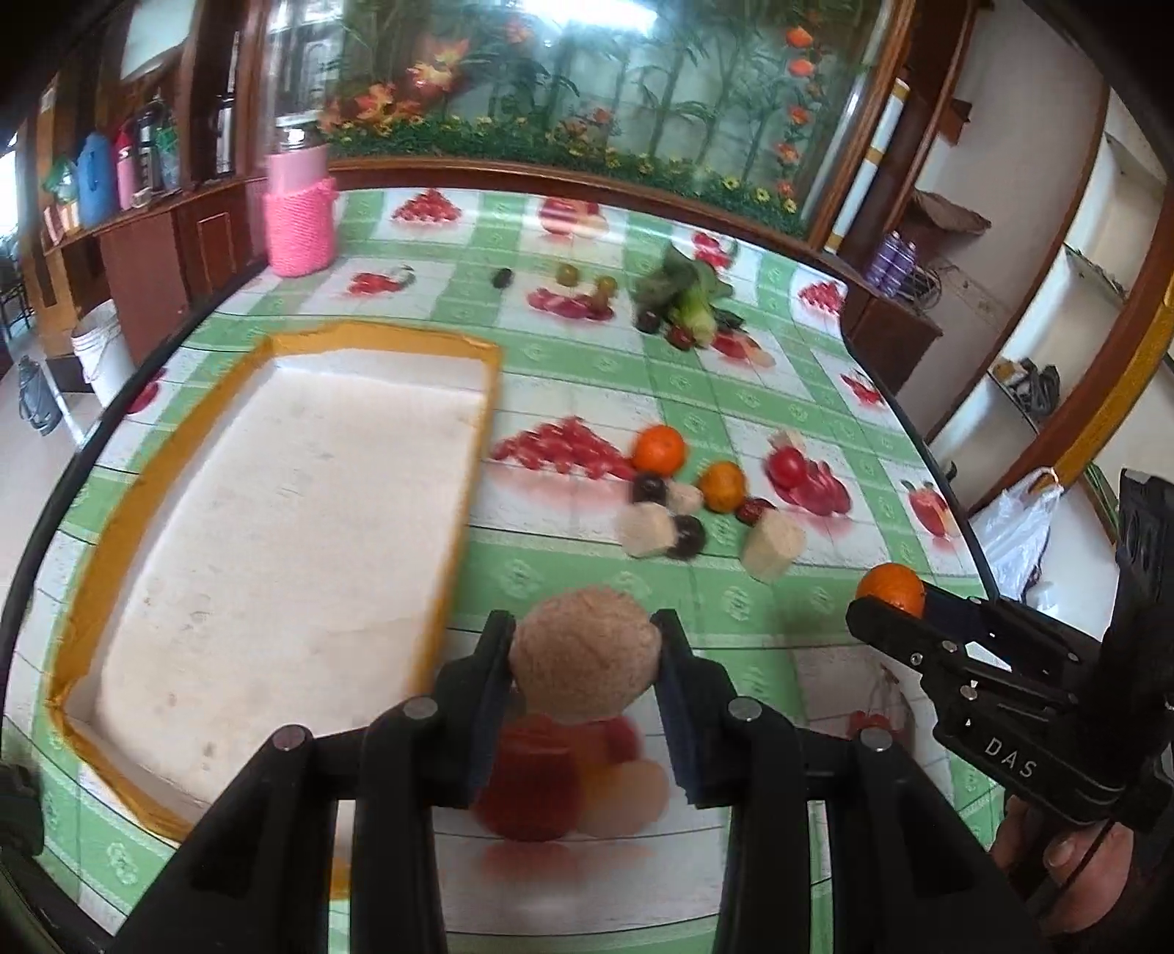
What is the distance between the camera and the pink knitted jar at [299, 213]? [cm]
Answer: 30.9 cm.
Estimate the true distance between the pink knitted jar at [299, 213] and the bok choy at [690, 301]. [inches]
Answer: 15.9 in.
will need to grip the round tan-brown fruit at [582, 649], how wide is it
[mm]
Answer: 35 mm.
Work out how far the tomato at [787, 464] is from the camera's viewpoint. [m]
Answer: 0.297 m.
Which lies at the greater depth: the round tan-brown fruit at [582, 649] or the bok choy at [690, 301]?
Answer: The bok choy.
